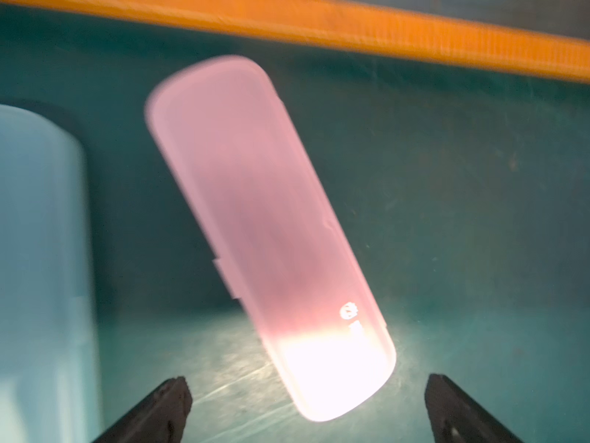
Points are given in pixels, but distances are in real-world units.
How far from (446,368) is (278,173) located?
18.3 cm

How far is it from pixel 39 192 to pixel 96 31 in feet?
0.300

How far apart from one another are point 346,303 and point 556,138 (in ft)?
0.708

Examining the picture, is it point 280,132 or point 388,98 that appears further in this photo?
point 388,98

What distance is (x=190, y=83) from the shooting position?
15.2cm

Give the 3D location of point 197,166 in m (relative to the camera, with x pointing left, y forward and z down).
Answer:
(0.056, 0.148, -0.029)

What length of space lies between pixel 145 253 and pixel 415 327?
18.8 centimetres

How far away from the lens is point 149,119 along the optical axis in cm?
15.6

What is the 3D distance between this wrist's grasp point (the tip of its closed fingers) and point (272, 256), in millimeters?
75

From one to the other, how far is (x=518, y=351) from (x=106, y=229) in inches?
12.09

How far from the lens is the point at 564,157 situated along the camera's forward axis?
0.197m

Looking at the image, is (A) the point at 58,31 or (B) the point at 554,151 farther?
(B) the point at 554,151

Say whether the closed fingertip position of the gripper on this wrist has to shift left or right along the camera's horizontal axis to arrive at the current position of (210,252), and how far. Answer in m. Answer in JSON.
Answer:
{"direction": "left", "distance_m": 0.057}

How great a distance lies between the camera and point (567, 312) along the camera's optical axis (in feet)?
0.630

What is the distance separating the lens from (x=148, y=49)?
6.26 inches

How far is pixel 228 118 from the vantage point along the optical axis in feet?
0.501

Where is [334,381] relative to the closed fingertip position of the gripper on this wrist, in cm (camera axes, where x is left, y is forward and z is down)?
(-2.2, 6.7, 4.4)

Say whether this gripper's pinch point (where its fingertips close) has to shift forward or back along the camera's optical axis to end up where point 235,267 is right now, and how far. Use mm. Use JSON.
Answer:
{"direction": "forward", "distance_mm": 62}

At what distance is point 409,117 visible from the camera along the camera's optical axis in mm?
180

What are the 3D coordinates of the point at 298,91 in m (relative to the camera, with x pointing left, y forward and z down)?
(-0.003, 0.171, -0.080)

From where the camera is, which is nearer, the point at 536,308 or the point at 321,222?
the point at 321,222

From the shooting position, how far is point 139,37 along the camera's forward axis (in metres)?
0.159

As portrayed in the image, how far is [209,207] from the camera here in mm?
149

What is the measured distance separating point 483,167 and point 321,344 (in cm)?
17.5

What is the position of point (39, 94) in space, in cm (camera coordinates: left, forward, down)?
(14.2, 15.1, -6.6)
